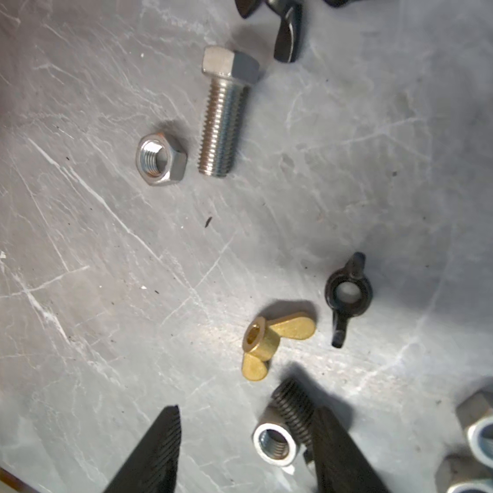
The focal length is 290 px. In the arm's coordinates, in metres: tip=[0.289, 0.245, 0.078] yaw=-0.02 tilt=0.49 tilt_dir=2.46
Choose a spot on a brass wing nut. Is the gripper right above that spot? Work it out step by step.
Brass wing nut: at (271, 347)
Spot straight below the gripper: (285, 346)
Error right in the picture ~ -0.005 m
Error up in the picture ~ 0.001 m
Picture right, in the arm's axes = (cos(yaw), sin(yaw)) = (cos(-0.02), sin(-0.02)) = (1.000, -0.020)
Picture up, in the arm's axes = (-sin(yaw), cos(yaw)) = (0.020, 1.000)
Move = error right * picture right + error up * picture up = -0.005 * (1.000, -0.020) + 0.001 * (0.020, 1.000) = (-0.005, 0.001) m
Goal = tip + move = (0.289, 0.245) + (-0.005, 0.001) = (0.284, 0.246) m
Length of the move = sqrt((-0.005)**2 + 0.001**2) = 0.005 m
Lined up (within 0.02 m)? 0.005 < 0.02, so yes
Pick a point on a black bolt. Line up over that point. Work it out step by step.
Black bolt: at (290, 406)
Spot straight below the gripper: (285, 346)
Error right in the picture ~ 0.004 m
Error up in the picture ~ -0.027 m
Picture right, in the arm's axes = (cos(yaw), sin(yaw)) = (cos(-0.02), sin(-0.02)) = (1.000, -0.020)
Picture up, in the arm's axes = (-sin(yaw), cos(yaw)) = (0.020, 1.000)
Move = error right * picture right + error up * picture up = 0.004 * (1.000, -0.020) + (-0.027) * (0.020, 1.000) = (0.003, -0.027) m
Goal = tip + move = (0.289, 0.245) + (0.003, -0.027) = (0.292, 0.218) m
Length of the move = sqrt(0.003**2 + (-0.027)**2) = 0.027 m
Lined up before moving (within 0.02 m)? 0.027 >= 0.02, so no
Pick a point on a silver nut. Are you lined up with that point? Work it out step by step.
Silver nut: at (275, 446)
Spot straight below the gripper: (285, 346)
Error right in the picture ~ -0.005 m
Error up in the picture ~ -0.055 m
Picture right, in the arm's axes = (cos(yaw), sin(yaw)) = (cos(-0.02), sin(-0.02)) = (1.000, -0.020)
Picture up, in the arm's axes = (-sin(yaw), cos(yaw)) = (0.020, 1.000)
Move = error right * picture right + error up * picture up = -0.005 * (1.000, -0.020) + (-0.055) * (0.020, 1.000) = (-0.006, -0.055) m
Goal = tip + move = (0.289, 0.245) + (-0.006, -0.055) = (0.283, 0.190) m
Length of the move = sqrt((-0.006)**2 + (-0.055)**2) = 0.055 m
Lined up (within 0.02 m)? 0.055 >= 0.02, so no
